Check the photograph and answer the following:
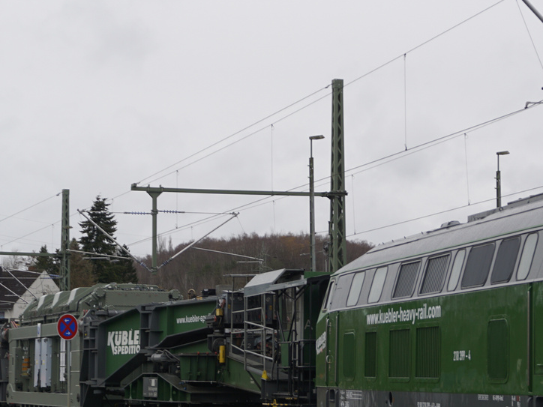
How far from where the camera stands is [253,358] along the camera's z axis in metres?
22.4

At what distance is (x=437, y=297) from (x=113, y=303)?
1926 cm

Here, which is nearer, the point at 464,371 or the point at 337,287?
the point at 464,371

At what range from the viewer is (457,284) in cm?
1346

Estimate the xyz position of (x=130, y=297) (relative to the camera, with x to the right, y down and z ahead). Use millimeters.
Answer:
(-3915, 2648, 31967)

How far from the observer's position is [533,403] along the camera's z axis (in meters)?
11.4

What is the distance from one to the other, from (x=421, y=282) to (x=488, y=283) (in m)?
2.07

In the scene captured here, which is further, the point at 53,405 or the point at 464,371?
the point at 53,405

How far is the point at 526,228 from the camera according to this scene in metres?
12.0

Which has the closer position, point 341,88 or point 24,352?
point 341,88

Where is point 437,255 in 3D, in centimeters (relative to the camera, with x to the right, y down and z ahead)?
(211, 66, 1426)

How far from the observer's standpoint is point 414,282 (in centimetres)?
1482

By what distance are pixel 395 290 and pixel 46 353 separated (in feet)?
69.2

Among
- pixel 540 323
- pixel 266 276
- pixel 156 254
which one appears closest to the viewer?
pixel 540 323

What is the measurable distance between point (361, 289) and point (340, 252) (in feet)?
29.5

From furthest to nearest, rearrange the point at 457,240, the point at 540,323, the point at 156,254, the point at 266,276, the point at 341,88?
the point at 156,254 > the point at 341,88 > the point at 266,276 > the point at 457,240 > the point at 540,323

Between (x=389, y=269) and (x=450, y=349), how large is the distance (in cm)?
265

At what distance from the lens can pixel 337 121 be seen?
27.1 m

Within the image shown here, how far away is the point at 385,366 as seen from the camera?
611 inches

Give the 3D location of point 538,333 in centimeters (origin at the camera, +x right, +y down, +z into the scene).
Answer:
(274, 134, 1136)

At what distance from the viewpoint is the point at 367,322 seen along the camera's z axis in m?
16.2

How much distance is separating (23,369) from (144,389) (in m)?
10.7

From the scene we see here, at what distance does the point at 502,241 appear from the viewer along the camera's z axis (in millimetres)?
12537
